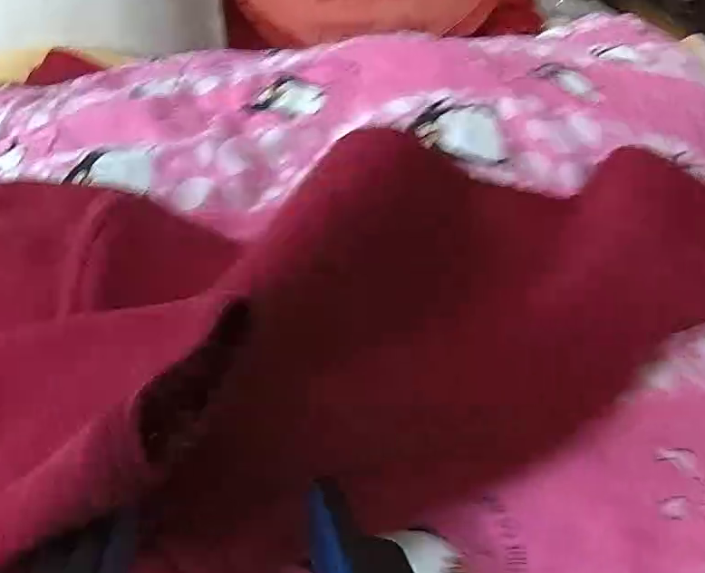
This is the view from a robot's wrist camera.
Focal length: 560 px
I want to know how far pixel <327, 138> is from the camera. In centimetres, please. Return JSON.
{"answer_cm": 30.5}
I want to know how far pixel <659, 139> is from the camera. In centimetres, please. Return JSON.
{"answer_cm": 33.8}
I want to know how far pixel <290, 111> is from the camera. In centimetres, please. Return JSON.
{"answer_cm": 32.1}
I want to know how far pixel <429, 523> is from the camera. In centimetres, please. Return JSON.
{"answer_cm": 16.6}
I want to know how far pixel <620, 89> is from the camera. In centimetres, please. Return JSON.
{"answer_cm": 35.6}
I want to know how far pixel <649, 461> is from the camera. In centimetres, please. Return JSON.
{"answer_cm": 19.1}
